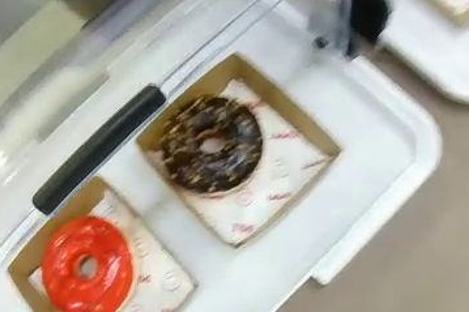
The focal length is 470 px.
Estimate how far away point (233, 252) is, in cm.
41.7
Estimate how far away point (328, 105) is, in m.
0.438
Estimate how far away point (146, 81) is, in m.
0.255
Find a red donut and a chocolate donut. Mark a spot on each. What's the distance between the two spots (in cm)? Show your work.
Red donut: at (86, 263), depth ~ 40.3 cm
Chocolate donut: at (210, 119), depth ~ 40.9 cm
Offset across the image ~ 17.0 cm
Depth offset = 40.9 - 40.3 = 0.6 cm
Straight-line distance = sqrt(offset across the image**2 + depth offset**2) = sqrt(17.0**2 + 0.6**2) = 17.0 cm
